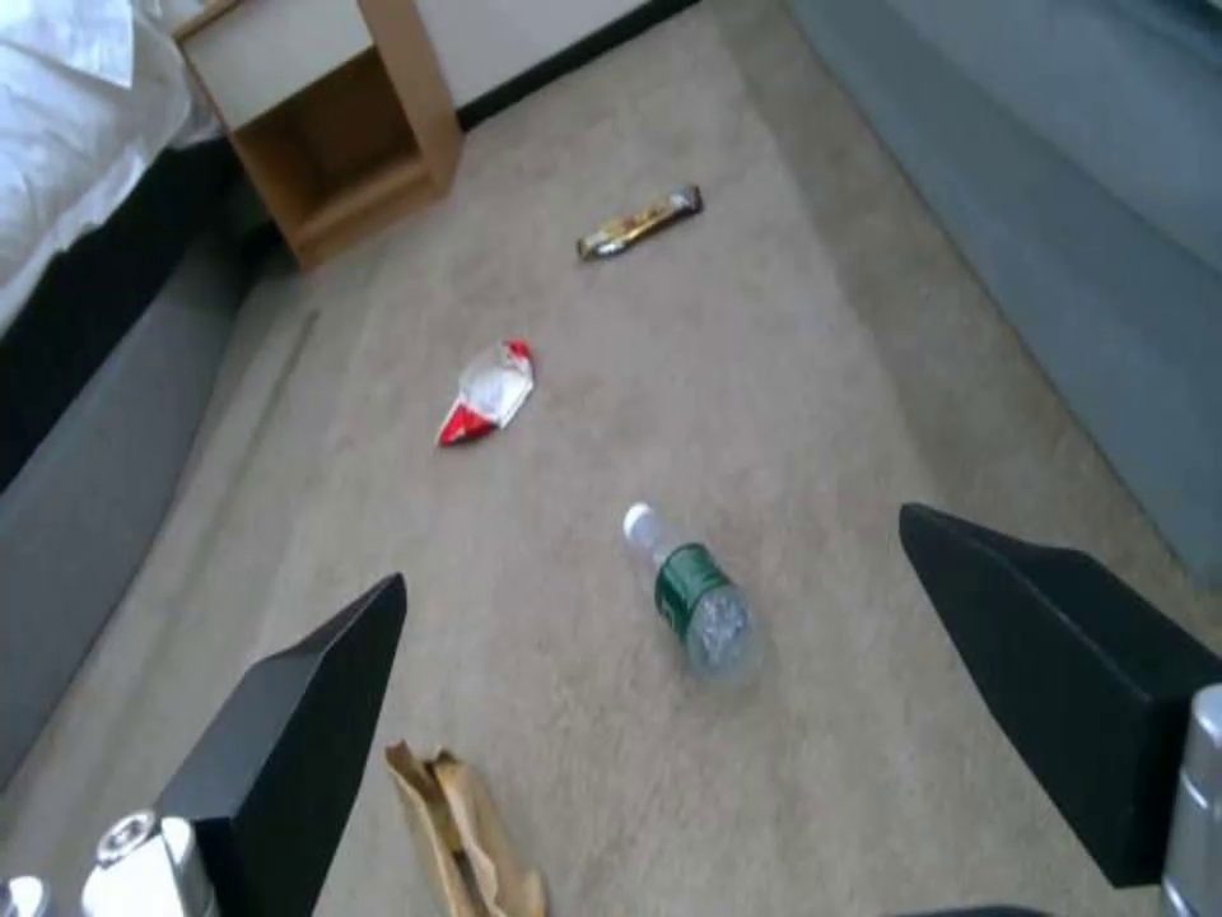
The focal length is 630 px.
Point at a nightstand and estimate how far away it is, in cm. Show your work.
Location: (299, 71)
Opposite edges: (236, 148), (430, 44)
Size in pixels = √((430 - 236)² + (148 - 44)²) = 220 px
Real size ≈ 47.6 cm
Distance = focal length · real size / size in pixels = 630 · 47.6 / 220 = 136.3 cm
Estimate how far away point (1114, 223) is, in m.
0.384
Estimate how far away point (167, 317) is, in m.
1.234
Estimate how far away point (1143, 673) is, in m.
0.075
